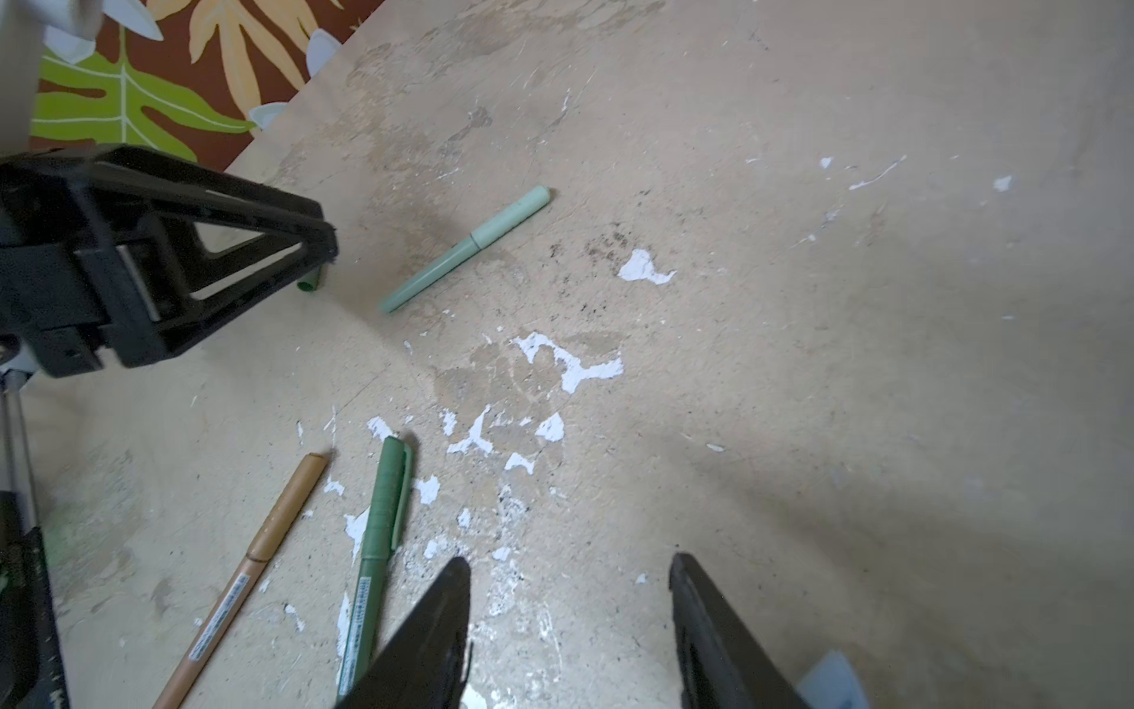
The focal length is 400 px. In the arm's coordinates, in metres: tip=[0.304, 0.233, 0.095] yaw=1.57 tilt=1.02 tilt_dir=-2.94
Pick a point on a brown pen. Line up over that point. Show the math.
Brown pen: pixel (301, 483)
Spot straight below the gripper: (627, 586)
Offset right in the picture ≈ -0.186 m
Offset up in the picture ≈ 0.052 m
Picture right, in the arm's axes = (cos(yaw), sin(yaw)) = (cos(1.57), sin(1.57)) = (0.001, 1.000)
Picture up, in the arm's axes = (-sin(yaw), cos(yaw)) = (-1.000, 0.001)
Move = offset right × picture right + offset up × picture up = -0.186 × (0.001, 1.000) + 0.052 × (-1.000, 0.001) = (-0.052, -0.186) m
New position = tip + move = (0.304, 0.233) + (-0.052, -0.186) = (0.252, 0.047) m
Length of the move = √((-0.052)² + (-0.186)²) = 0.193 m
Lined up before moving (within 0.02 m)? 0.193 ≥ 0.02, so no
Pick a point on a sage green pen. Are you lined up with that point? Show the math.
Sage green pen: pixel (537, 198)
Spot straight below the gripper: (627, 586)
Offset right in the picture ≈ -0.039 m
Offset up in the picture ≈ 0.212 m
Picture right, in the arm's axes = (cos(yaw), sin(yaw)) = (cos(1.57), sin(1.57)) = (0.001, 1.000)
Picture up, in the arm's axes = (-sin(yaw), cos(yaw)) = (-1.000, 0.001)
Move = offset right × picture right + offset up × picture up = -0.039 × (0.001, 1.000) + 0.212 × (-1.000, 0.001) = (-0.212, -0.039) m
New position = tip + move = (0.304, 0.233) + (-0.212, -0.039) = (0.092, 0.194) m
Length of the move = √((-0.212)² + (-0.039)²) = 0.216 m
Lined up (within 0.02 m)? 0.216 ≥ 0.02, so no
